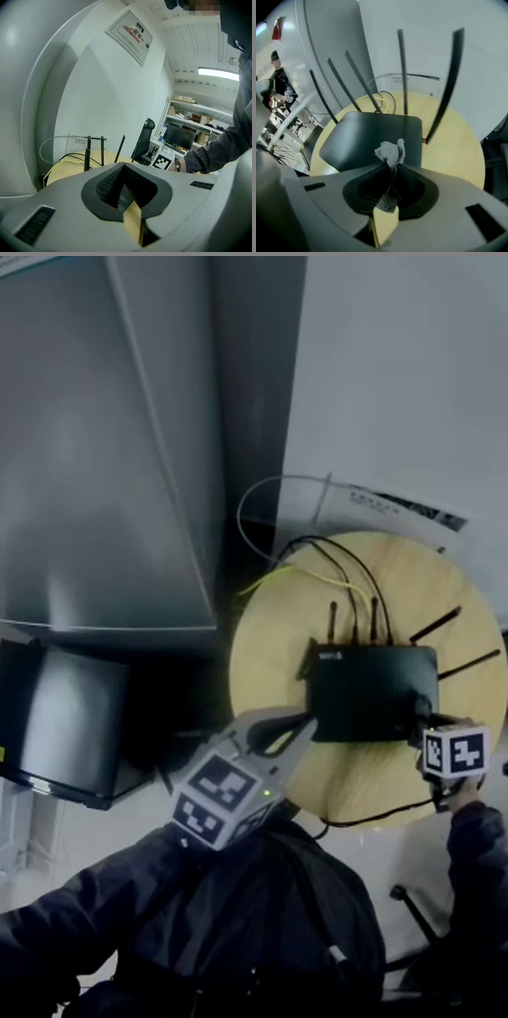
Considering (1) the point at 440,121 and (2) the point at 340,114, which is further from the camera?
(2) the point at 340,114

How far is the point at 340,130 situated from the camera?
204 millimetres

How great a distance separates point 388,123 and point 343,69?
477 millimetres

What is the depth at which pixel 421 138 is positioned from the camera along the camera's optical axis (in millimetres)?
136

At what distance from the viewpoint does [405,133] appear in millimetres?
151

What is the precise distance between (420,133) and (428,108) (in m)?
0.16

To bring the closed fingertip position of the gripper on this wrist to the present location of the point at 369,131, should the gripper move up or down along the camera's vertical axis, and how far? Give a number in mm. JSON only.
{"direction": "up", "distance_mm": 40}

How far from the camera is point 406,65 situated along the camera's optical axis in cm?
30.3

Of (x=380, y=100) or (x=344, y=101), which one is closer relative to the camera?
(x=380, y=100)

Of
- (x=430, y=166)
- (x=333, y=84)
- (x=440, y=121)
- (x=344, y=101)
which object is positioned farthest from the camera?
(x=344, y=101)

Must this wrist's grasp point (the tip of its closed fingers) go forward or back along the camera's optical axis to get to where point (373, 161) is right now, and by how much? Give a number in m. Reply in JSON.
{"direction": "forward", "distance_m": 0.022}

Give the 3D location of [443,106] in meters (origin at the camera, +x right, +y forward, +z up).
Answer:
(0.082, 0.077, 0.027)

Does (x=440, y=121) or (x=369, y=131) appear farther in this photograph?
(x=369, y=131)

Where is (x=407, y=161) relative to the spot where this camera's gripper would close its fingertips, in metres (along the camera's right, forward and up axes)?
(0.033, 0.008, -0.009)

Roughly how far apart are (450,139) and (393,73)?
1.401 feet

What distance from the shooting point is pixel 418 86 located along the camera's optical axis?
327 millimetres

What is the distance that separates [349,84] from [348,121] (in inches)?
15.08

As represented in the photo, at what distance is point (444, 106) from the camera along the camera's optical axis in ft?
0.25

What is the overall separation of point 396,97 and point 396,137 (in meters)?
0.25

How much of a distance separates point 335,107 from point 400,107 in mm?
365

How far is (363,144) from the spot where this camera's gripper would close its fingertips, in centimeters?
7.2

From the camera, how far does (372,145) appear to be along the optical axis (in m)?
0.15

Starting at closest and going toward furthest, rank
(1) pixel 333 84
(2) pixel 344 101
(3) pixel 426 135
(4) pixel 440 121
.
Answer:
(4) pixel 440 121 < (3) pixel 426 135 < (1) pixel 333 84 < (2) pixel 344 101

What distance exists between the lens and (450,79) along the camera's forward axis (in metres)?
0.05

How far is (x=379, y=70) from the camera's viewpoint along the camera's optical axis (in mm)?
408

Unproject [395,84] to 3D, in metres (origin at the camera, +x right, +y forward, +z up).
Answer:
(0.074, 0.413, 0.259)

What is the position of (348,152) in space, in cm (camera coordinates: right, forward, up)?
(-7.3, 15.2, -5.7)
